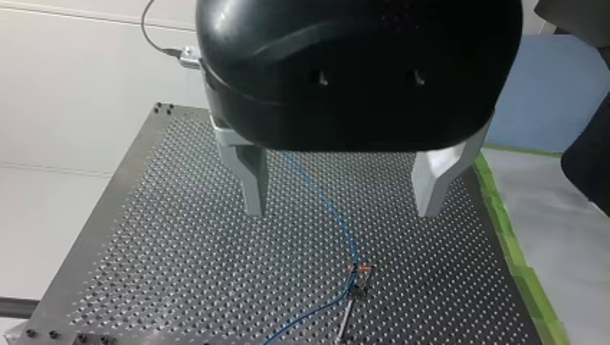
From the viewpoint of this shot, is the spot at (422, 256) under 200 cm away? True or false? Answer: true
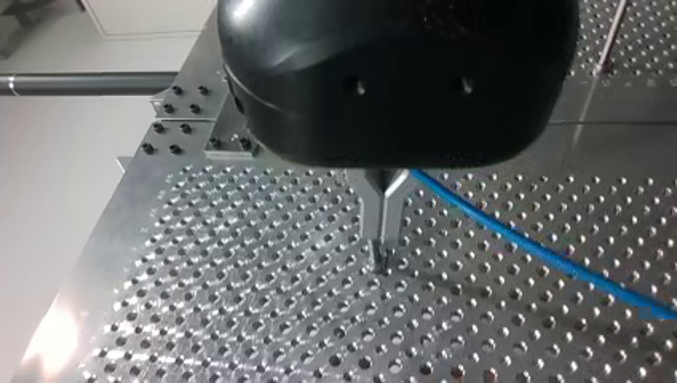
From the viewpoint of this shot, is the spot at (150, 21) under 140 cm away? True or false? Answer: false
